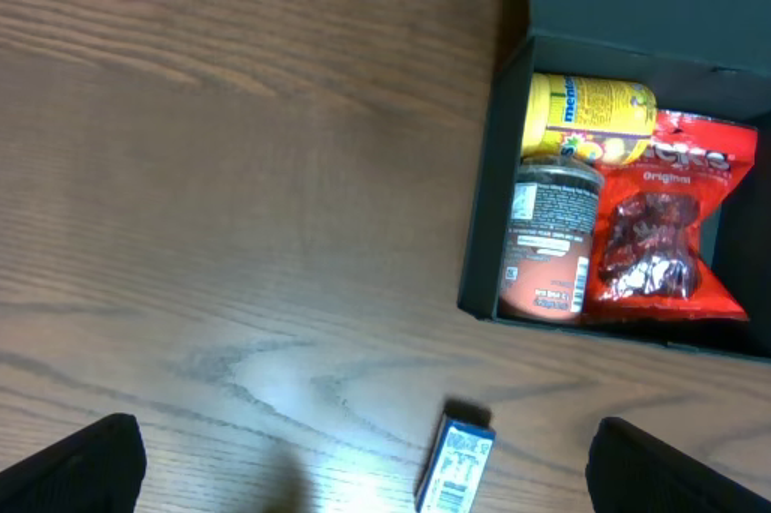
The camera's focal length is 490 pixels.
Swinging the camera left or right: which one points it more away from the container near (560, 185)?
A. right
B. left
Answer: B
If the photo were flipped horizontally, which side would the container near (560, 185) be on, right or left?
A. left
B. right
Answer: A
